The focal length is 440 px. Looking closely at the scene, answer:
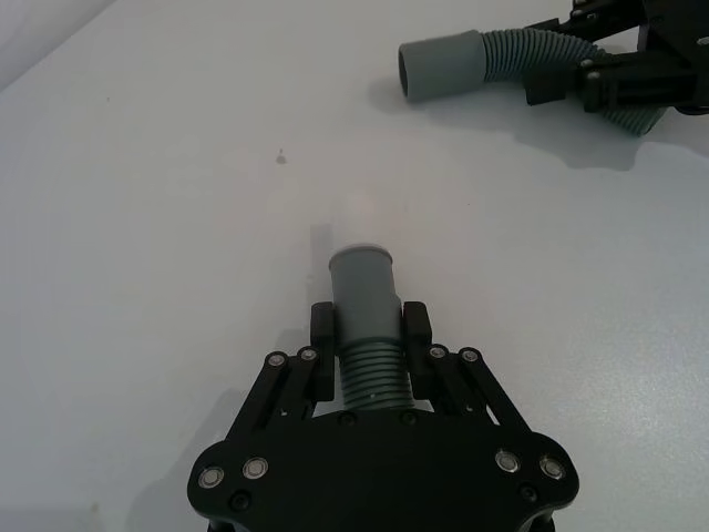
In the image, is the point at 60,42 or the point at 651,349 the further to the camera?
the point at 60,42

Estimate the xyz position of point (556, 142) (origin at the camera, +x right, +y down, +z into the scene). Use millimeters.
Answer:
(105, -65, 224)

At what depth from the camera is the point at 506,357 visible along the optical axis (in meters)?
0.174

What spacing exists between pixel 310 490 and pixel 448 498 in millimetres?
26

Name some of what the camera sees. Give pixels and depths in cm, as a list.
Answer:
- short ribbed hose (368, 375): 13.8 cm

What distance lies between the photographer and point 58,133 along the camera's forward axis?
0.815 ft

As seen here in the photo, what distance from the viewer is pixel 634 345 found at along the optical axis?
0.173 metres

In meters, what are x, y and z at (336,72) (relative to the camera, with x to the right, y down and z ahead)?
(-0.010, -0.116, 0.258)

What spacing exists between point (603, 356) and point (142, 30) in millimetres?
324

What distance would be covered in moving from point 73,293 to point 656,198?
0.912ft

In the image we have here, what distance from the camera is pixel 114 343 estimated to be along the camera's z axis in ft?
0.619

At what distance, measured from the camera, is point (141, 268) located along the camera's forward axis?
20.5 cm

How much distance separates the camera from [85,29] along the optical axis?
11.28 inches

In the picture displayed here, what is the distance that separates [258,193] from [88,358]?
0.107 m

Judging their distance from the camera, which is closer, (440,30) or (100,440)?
(100,440)

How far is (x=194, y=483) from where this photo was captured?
0.280 feet

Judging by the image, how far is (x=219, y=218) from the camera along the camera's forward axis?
0.215 meters

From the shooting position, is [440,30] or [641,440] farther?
[440,30]
